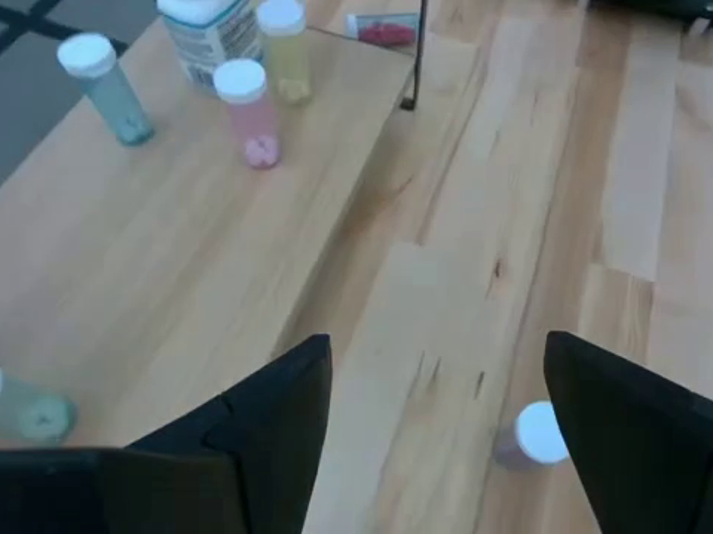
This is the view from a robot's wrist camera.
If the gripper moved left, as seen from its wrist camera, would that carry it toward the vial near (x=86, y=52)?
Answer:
yes
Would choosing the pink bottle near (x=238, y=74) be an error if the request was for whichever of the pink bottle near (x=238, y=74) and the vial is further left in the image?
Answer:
yes
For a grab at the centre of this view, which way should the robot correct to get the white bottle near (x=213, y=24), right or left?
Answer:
left
